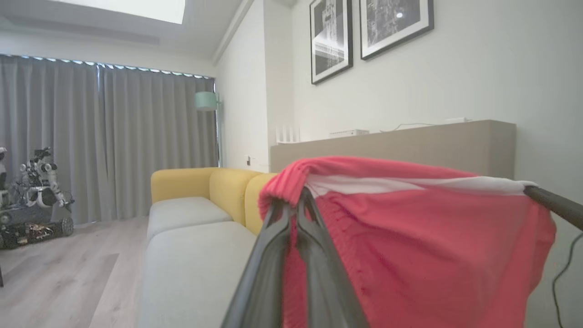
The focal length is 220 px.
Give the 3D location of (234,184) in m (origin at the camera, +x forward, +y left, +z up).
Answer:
(1.774, 0.461, -0.083)

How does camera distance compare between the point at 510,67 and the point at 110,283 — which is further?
the point at 110,283

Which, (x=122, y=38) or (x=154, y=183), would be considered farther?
(x=122, y=38)

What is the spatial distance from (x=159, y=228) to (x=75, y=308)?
1.897 feet

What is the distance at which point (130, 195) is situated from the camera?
3.047 metres

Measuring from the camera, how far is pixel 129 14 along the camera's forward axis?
2.441m

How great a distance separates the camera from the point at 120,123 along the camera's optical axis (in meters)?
2.979

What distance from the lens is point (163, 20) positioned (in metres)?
2.583

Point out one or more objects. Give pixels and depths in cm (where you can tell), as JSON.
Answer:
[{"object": "garment", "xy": [410, 255]}, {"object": "wood floor", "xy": [59, 283], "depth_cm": 138.2}]

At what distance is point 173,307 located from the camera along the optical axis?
0.634 m

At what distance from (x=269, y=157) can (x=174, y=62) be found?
2610 millimetres

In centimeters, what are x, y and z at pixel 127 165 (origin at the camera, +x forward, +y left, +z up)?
(302.3, 227.9, 12.2)

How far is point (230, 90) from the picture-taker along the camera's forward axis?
2.893 metres

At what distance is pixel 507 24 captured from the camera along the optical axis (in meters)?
0.780

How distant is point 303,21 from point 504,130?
5.833ft

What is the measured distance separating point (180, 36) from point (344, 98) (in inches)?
106.07

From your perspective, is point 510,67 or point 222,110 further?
point 222,110

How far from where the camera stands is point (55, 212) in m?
2.322
